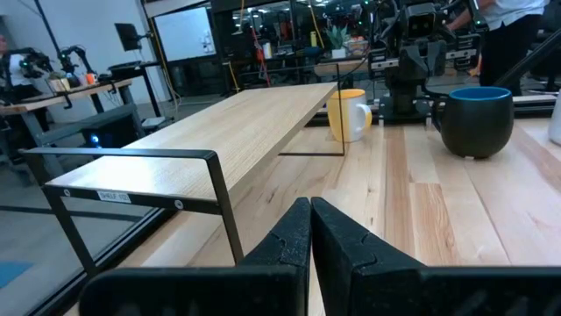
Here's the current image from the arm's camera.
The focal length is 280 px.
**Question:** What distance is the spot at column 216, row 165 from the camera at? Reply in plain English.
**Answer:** The distance from the camera to the spot at column 216, row 165 is 19.5 cm.

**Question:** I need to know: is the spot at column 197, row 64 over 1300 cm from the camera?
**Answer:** nope

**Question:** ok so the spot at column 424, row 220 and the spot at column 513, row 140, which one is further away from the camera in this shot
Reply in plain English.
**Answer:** Seen from the camera, of the spot at column 424, row 220 and the spot at column 513, row 140 the further one is the spot at column 513, row 140.

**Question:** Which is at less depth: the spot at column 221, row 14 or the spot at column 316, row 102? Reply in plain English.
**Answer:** In this photo, of the spot at column 221, row 14 and the spot at column 316, row 102, the one closer to the camera is the spot at column 316, row 102.

